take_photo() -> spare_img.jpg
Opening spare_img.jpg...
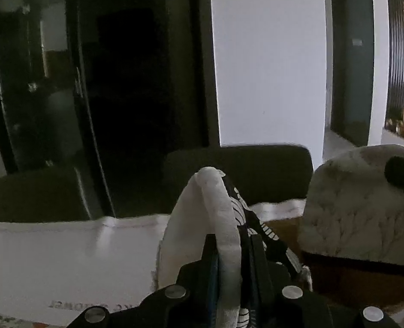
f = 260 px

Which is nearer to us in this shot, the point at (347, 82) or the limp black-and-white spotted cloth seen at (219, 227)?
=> The limp black-and-white spotted cloth seen at (219, 227).
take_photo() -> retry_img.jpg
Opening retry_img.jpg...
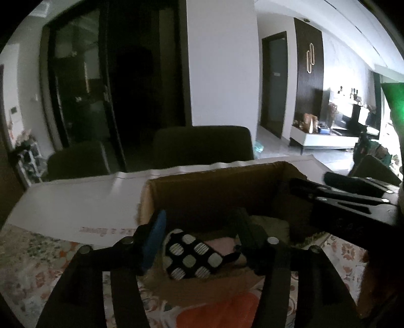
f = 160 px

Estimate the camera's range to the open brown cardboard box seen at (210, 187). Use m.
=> 0.234 m.
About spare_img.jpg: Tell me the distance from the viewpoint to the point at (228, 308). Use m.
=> 0.096 m.
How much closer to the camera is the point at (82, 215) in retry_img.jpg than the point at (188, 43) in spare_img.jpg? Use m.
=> 0.986 m.
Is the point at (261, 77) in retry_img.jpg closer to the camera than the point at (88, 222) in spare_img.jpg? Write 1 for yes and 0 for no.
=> 0
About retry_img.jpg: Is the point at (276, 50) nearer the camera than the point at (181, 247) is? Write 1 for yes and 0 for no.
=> 0
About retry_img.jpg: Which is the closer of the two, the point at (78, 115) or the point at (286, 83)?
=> The point at (78, 115).
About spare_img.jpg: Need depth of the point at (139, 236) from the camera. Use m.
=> 0.518 m.
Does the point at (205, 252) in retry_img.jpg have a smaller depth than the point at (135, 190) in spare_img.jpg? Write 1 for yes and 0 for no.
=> 1
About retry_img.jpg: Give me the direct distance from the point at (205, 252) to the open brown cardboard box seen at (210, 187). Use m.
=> 0.097 m.
